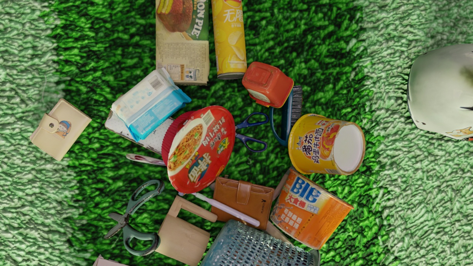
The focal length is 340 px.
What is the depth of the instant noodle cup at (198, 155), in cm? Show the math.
Edge pixels: (198, 109), (198, 191)
True size ≈ 17.0 cm
Size in the image = 191 - 109 = 82 px
Depth = focal length × true size / size in the image = 340 × 17.0 / 82 = 70.5 cm
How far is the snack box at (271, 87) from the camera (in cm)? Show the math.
Edge pixels: (244, 74), (288, 96)
True size ≈ 10.6 cm
Size in the image = √((288 - 244)² + (96 - 74)²) = 49 px
Depth = focal length × true size / size in the image = 340 × 10.6 / 49 = 73.6 cm
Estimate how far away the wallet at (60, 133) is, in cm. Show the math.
Edge pixels: (75, 107), (42, 150)
True size ≈ 11.9 cm
Size in the image = √((75 - 42)² + (150 - 107)²) = 54 px
Depth = focal length × true size / size in the image = 340 × 11.9 / 54 = 74.9 cm
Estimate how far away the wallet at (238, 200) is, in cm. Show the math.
Edge pixels: (212, 196), (270, 208)
True size ≈ 13.0 cm
Size in the image = √((270 - 212)² + (208 - 196)²) = 59 px
Depth = focal length × true size / size in the image = 340 × 13.0 / 59 = 74.9 cm
